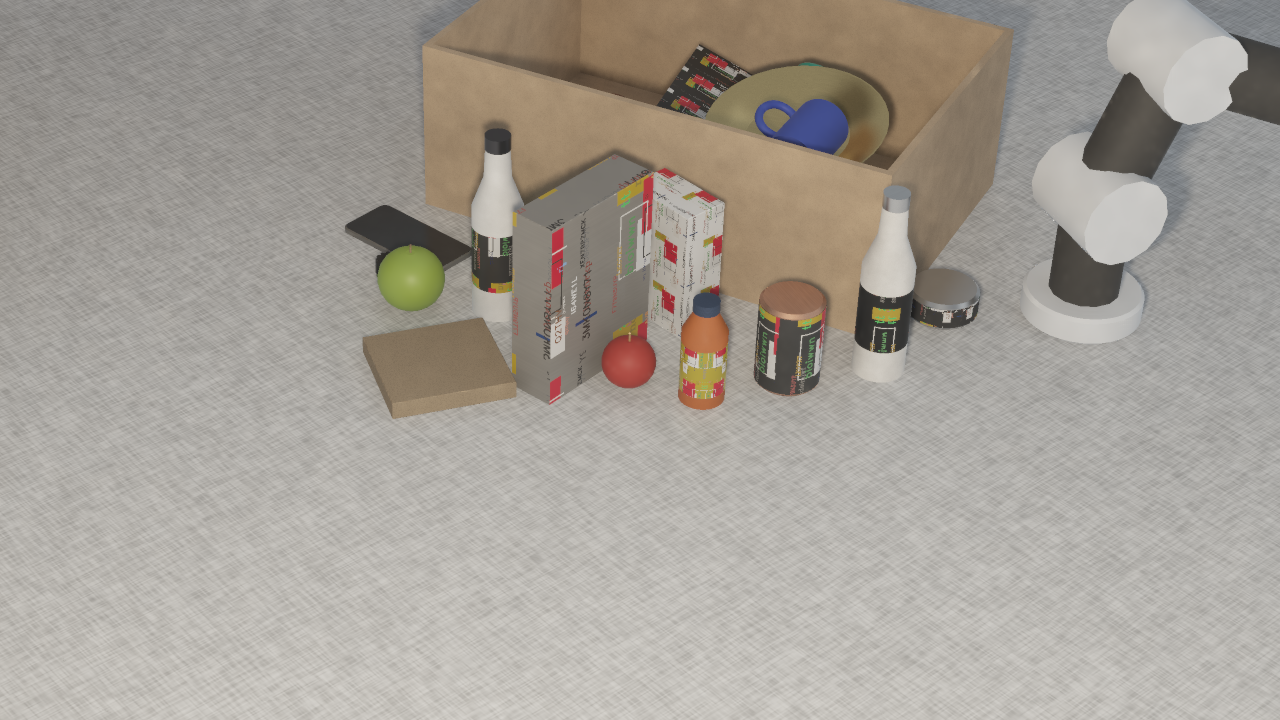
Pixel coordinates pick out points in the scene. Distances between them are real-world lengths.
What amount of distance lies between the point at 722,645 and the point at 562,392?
43.4 cm

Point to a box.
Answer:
(682, 249)

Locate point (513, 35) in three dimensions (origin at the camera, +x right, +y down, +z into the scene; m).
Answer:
(-0.160, -0.411, 3.050)

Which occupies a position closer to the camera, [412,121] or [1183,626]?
[1183,626]

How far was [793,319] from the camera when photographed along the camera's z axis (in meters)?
2.61

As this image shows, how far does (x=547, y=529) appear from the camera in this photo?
2.47 meters

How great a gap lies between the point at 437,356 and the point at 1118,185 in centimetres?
78.0

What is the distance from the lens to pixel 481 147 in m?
2.90

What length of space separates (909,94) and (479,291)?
65.0 centimetres

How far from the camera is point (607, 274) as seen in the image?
8.640 ft

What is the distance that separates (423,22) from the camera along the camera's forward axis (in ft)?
11.08

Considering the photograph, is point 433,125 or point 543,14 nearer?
point 433,125

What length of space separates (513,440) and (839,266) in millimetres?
438

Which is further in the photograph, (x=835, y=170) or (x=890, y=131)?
(x=890, y=131)

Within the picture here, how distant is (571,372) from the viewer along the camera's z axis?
8.714ft

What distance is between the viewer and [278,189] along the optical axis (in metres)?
3.00

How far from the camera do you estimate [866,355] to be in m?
2.69

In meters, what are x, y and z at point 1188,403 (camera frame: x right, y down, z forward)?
(0.613, 0.049, 2.692)
